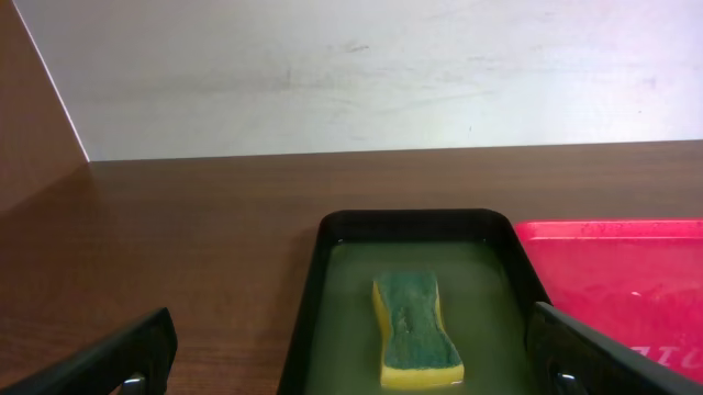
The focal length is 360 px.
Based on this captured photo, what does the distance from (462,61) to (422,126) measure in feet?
0.39

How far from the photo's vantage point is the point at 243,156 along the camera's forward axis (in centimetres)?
64.1

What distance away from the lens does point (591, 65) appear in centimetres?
54.0

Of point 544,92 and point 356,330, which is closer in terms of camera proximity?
point 356,330

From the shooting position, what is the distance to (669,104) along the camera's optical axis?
56.1 cm

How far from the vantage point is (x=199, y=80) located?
0.58 meters

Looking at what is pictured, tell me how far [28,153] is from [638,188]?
0.90 meters

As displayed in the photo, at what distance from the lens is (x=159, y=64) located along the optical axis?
0.57m

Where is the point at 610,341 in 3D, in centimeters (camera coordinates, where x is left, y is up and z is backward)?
(-5.1, -2.9, -7.0)

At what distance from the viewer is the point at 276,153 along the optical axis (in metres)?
0.64

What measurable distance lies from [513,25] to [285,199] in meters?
0.42

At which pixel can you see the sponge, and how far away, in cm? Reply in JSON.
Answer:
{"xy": [416, 329], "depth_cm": 26.3}

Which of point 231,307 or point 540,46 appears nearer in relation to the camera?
point 231,307

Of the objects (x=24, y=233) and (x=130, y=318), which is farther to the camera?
(x=24, y=233)

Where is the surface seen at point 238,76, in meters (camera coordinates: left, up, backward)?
(0.185, 0.198, -0.577)

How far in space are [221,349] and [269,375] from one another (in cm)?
5.1

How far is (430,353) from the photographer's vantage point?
246 mm

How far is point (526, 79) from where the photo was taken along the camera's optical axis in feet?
1.82
